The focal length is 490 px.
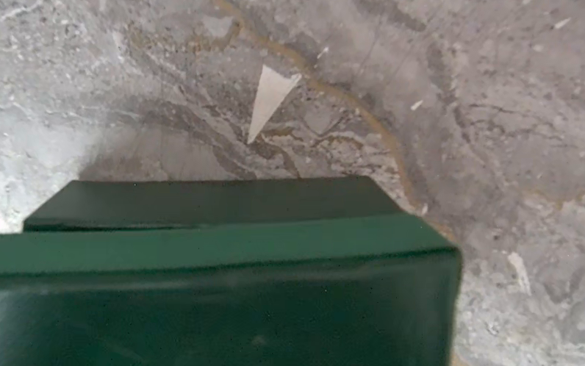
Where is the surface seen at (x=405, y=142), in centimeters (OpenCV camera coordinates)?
(2.9, -1.0, 13.6)

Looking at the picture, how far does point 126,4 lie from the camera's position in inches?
4.72

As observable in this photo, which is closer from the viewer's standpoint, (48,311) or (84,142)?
(48,311)

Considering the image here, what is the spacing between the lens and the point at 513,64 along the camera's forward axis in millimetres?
134

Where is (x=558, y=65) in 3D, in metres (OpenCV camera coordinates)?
(0.066, -0.028, 0.135)

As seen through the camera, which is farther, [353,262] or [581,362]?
[581,362]

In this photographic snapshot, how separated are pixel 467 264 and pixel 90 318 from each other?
0.11 meters

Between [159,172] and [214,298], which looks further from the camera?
[159,172]

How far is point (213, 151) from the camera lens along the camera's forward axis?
0.431ft

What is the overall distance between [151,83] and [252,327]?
7.1cm

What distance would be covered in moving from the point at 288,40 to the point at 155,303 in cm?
7.4

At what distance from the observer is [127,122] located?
12.7 centimetres

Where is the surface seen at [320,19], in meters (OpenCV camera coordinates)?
(0.006, -0.038, 0.126)

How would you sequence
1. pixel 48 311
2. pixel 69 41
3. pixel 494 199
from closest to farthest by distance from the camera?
pixel 48 311
pixel 69 41
pixel 494 199

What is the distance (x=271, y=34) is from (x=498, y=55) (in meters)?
0.06

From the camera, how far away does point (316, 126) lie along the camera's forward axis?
0.13 meters

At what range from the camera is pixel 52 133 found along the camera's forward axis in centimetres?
12.5

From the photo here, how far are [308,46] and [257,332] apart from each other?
0.07 meters

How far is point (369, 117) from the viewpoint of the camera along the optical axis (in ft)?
0.44

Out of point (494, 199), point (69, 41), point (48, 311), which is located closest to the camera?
point (48, 311)

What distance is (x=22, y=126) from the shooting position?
0.12 meters

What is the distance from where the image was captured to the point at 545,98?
5.39 inches

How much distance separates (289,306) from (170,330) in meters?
0.02
